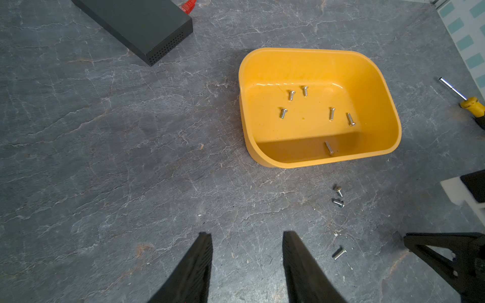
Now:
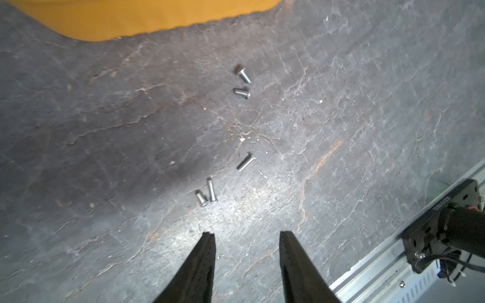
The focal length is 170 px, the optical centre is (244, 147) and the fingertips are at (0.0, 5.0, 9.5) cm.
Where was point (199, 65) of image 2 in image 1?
[313, 182]
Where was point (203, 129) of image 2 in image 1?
[312, 222]
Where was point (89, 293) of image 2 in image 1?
out of view
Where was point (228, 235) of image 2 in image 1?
out of view
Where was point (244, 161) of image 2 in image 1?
[337, 252]
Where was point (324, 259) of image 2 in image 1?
out of view
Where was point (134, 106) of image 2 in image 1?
[278, 202]
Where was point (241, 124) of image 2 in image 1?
[335, 224]
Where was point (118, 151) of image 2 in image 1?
[266, 228]
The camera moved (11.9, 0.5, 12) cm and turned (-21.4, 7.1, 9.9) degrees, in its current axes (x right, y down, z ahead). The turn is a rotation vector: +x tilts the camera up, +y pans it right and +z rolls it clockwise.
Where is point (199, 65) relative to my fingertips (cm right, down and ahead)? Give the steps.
Same point in image 1: (313, 182)
Lens distortion: small
With the camera's turn undone = (313, 182) rotated by (21.4, -7.1, -9.9) degrees = (289, 108)
Disparity in x = 289 - 199 = 90 px
Pixels from centre = 289 - 244 = 45 px
Depth = (focal length * move right - pixels from centre * move ahead) / disparity = (170 * 11.9 - 45 * 12) / 90 = (2023 - 540) / 90 = 1483 / 90 = 16.5 cm
Right of the camera ≈ -4.3 cm
Down from the camera ≈ -7.4 cm
From the fingertips = (right, down, depth) - fingertips = (-4.3, -7.4, 16.5) - (0.0, 5.0, 9.5) = (-4.3, -12.4, 7.0) cm
Between the fingers? no
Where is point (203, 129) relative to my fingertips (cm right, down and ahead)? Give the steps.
Same point in image 1: (312, 222)
Lens distortion: small
With the camera's turn undone = (312, 222) rotated by (21.4, -7.1, -9.9) degrees = (290, 143)
Disparity in x = 290 - 203 = 87 px
Pixels from centre = 290 - 244 = 46 px
Depth = (focal length * move right - pixels from centre * move ahead) / disparity = (170 * 11.9 - 46 * 12) / 87 = (2023 - 552) / 87 = 1471 / 87 = 16.9 cm
Right of the camera = (x - centre x) * depth / focal length = (203 - 244) * 16.9 / 170 = -4.1 cm
Down from the camera = (y - centre y) * depth / focal length = (129 - 147) * 16.9 / 170 = -1.8 cm
From the fingertips = (right, down, depth) - fingertips = (-4.1, -1.8, 16.9) - (0.0, 5.0, 9.5) = (-4.1, -6.8, 7.4) cm
Between the fingers? no
